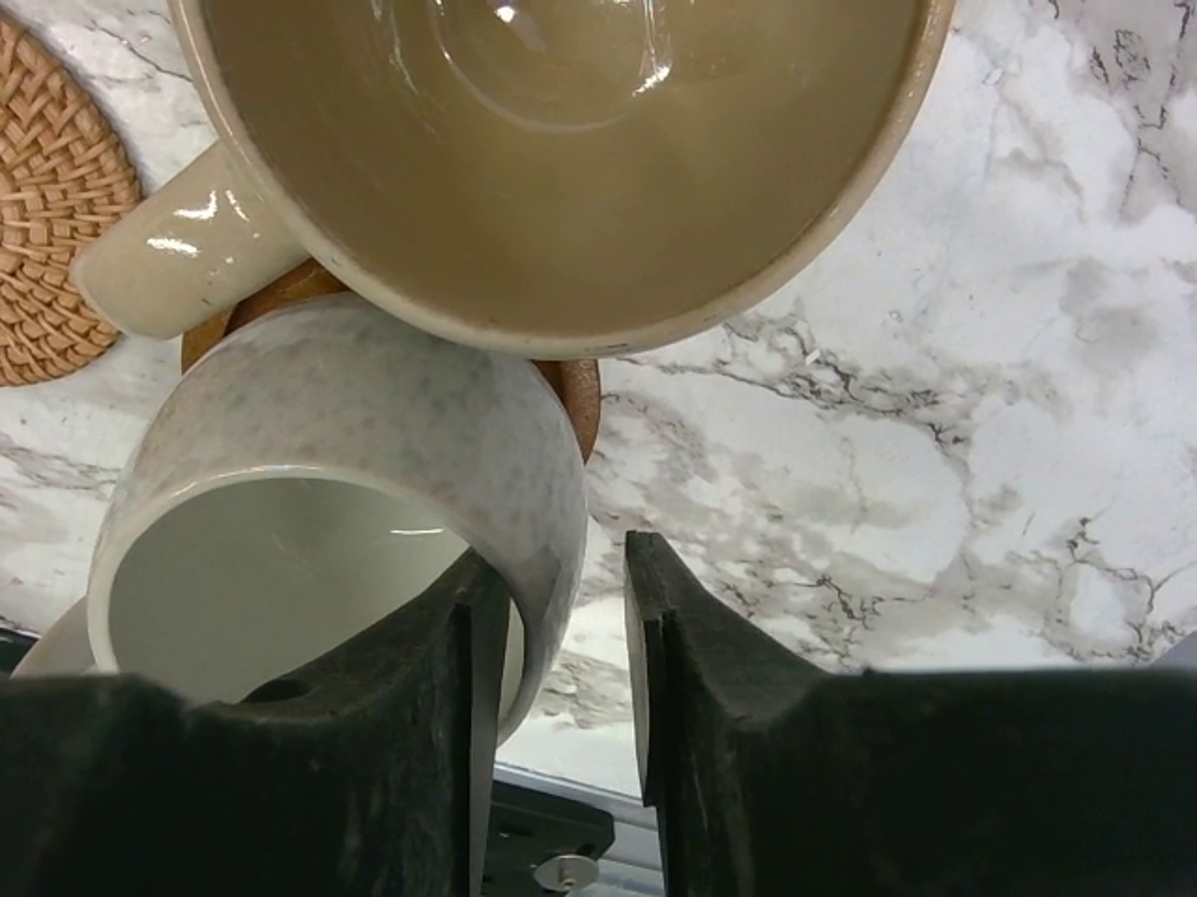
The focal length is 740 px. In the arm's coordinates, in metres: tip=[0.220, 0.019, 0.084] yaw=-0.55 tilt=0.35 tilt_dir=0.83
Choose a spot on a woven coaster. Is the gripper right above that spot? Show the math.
Woven coaster: pixel (68, 178)
Spot straight below the gripper: (568, 542)
Error right in the picture ≈ -0.111 m
Error up in the picture ≈ 0.060 m
Picture right, in the arm's axes = (cos(yaw), sin(yaw)) = (cos(-0.55), sin(-0.55)) = (0.853, -0.523)
Picture up, in the arm's axes = (-sin(yaw), cos(yaw)) = (0.523, 0.853)
Move = error right × picture right + error up × picture up = -0.111 × (0.853, -0.523) + 0.060 × (0.523, 0.853) = (-0.063, 0.109) m
New position = tip + move = (0.220, 0.019) + (-0.063, 0.109) = (0.157, 0.128) m
Distance to move = √((-0.063)² + 0.109²) = 0.126 m
Lined up (within 0.02 m)? 0.126 ≥ 0.02, so no
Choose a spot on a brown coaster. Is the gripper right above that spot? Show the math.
Brown coaster: pixel (575, 384)
Spot straight below the gripper: (568, 542)
Error right in the picture ≈ 0.005 m
Error up in the picture ≈ 0.008 m
Picture right, in the arm's axes = (cos(yaw), sin(yaw)) = (cos(-0.55), sin(-0.55)) = (0.853, -0.523)
Picture up, in the arm's axes = (-sin(yaw), cos(yaw)) = (0.523, 0.853)
Move = error right × picture right + error up × picture up = 0.005 × (0.853, -0.523) + 0.008 × (0.523, 0.853) = (0.008, 0.004) m
New position = tip + move = (0.220, 0.019) + (0.008, 0.004) = (0.228, 0.023) m
Distance to move = √(0.008² + 0.004²) = 0.009 m
Lined up (within 0.02 m)? 0.009 < 0.02, so yes
